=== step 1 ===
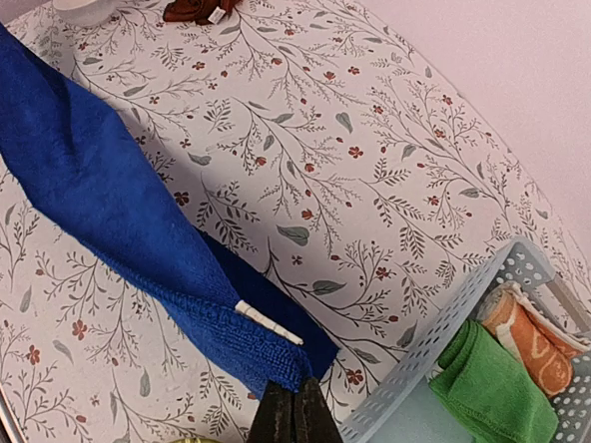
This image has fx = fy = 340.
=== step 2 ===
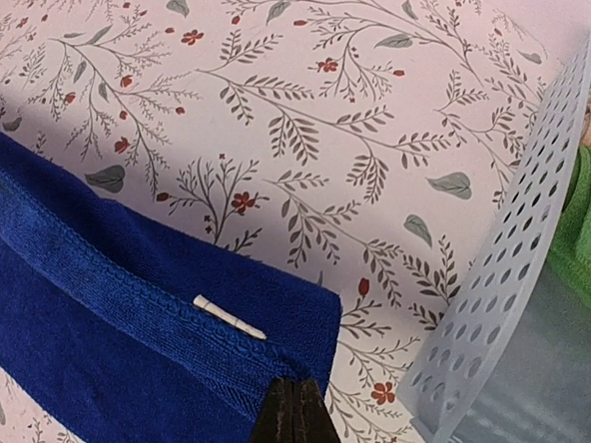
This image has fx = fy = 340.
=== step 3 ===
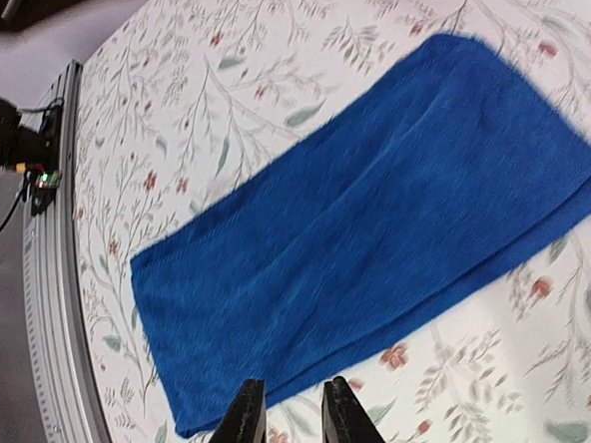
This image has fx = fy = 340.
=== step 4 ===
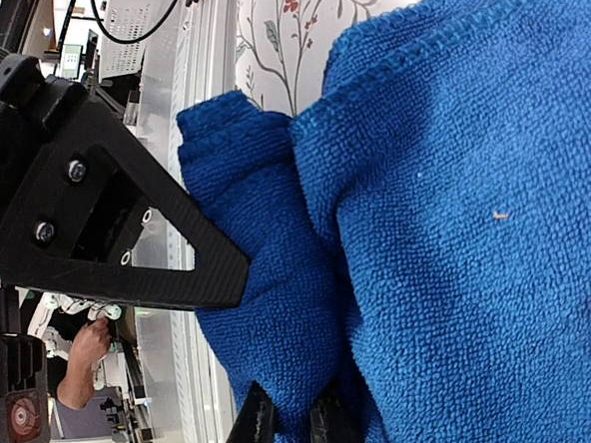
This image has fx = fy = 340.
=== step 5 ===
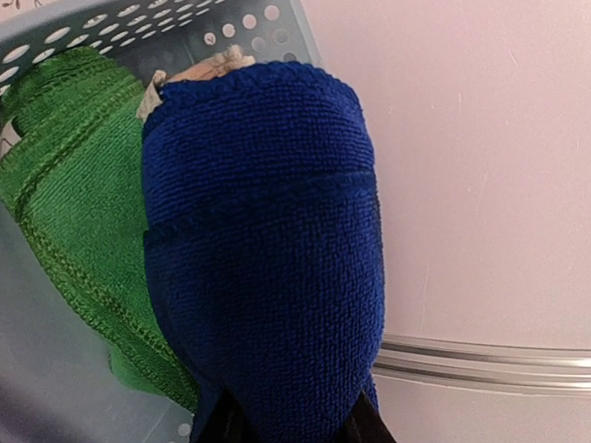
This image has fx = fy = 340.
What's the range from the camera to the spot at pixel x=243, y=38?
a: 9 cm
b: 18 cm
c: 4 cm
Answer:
b: 18 cm
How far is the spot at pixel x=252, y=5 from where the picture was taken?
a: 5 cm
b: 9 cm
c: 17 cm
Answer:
c: 17 cm
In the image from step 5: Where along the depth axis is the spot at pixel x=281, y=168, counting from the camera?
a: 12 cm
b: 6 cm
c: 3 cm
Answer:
b: 6 cm
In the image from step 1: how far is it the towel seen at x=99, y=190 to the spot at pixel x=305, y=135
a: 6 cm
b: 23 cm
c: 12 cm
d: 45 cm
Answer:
b: 23 cm
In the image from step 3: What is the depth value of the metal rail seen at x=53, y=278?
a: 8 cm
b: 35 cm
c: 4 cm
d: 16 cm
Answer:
b: 35 cm
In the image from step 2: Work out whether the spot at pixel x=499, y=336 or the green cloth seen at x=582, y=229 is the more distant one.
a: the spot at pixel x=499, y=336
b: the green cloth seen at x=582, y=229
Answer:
b: the green cloth seen at x=582, y=229
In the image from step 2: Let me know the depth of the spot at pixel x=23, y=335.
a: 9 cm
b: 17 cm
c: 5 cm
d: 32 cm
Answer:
b: 17 cm
